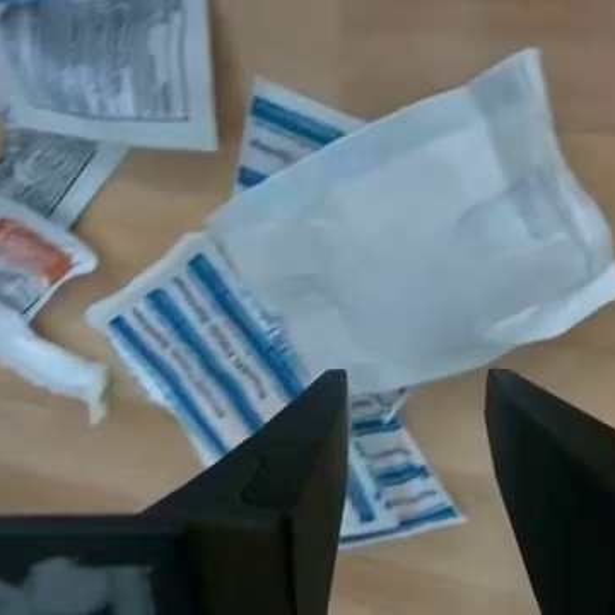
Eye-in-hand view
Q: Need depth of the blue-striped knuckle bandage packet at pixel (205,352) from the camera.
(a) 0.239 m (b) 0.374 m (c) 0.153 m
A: c
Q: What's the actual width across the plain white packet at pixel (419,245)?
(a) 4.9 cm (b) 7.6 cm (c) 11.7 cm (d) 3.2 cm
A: b
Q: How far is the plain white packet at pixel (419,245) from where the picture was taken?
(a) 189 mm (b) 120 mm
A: b
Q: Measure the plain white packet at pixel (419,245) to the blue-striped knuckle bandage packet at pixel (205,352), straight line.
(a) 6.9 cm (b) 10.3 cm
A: a
